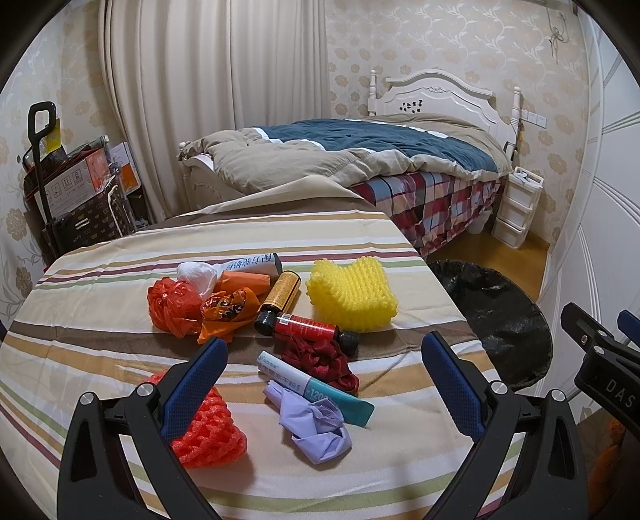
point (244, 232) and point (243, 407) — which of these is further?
point (244, 232)

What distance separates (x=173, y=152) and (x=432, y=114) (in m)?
2.105

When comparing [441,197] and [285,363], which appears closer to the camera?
[285,363]

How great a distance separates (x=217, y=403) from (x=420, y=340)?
0.172m

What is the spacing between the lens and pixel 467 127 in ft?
4.596

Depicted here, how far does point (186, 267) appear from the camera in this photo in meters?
0.213

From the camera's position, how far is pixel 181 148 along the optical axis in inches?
52.34

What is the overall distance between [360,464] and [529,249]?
211.2 cm

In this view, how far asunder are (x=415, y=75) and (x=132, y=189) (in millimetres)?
2564

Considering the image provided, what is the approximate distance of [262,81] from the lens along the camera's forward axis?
1.609 m

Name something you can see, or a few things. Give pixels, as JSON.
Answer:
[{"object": "trolley", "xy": [39, 157]}, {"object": "striped table", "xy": [101, 288]}]

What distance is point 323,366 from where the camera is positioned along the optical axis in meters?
0.171

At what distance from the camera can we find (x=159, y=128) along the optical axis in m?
1.302

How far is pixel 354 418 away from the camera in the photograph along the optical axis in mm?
144

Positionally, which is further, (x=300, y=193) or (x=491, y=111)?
(x=491, y=111)

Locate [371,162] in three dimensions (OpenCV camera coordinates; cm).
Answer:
(12.3, -25.9, 55.1)

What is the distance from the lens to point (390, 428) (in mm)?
142

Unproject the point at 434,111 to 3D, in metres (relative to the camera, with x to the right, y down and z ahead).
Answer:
(1.027, -1.428, 1.715)
